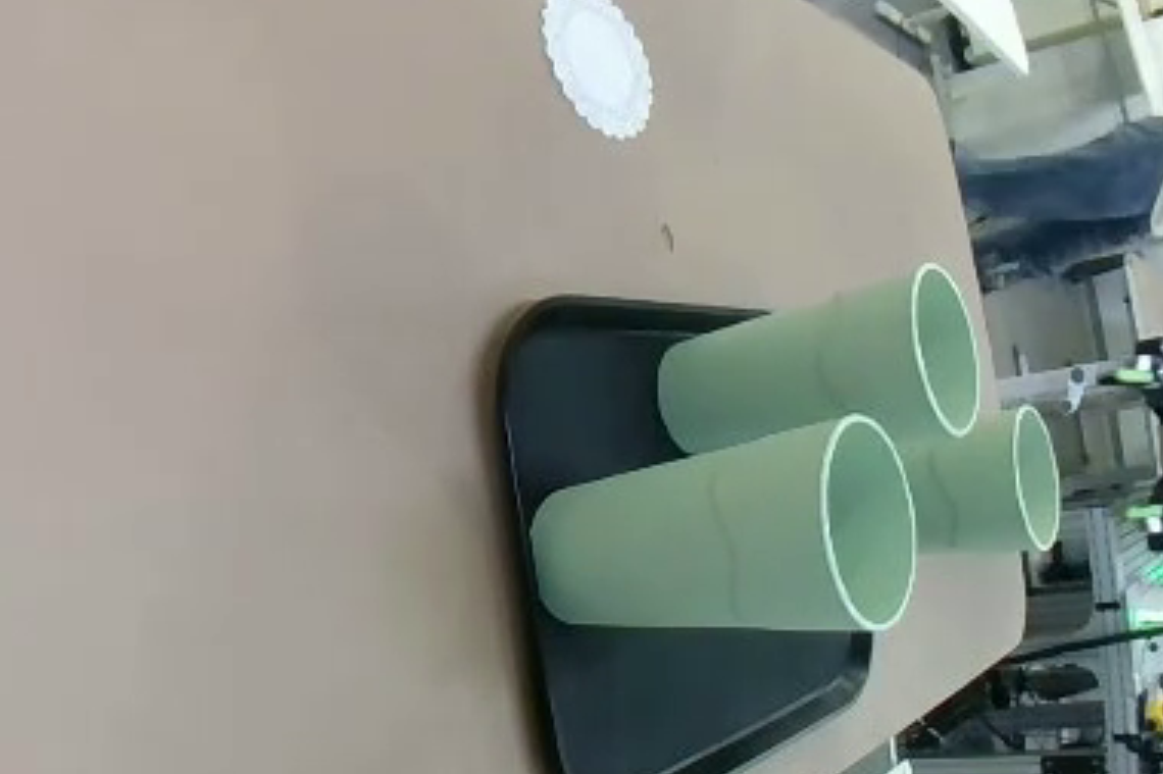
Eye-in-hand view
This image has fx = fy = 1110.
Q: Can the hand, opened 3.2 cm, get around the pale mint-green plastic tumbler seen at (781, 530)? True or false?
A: False.
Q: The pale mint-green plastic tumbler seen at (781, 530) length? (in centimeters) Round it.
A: 17 cm.
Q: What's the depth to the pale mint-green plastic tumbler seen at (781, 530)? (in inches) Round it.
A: 16 in.
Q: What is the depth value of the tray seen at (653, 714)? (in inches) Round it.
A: 22 in.
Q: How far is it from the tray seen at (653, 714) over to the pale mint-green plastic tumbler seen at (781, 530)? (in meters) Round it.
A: 0.19 m.
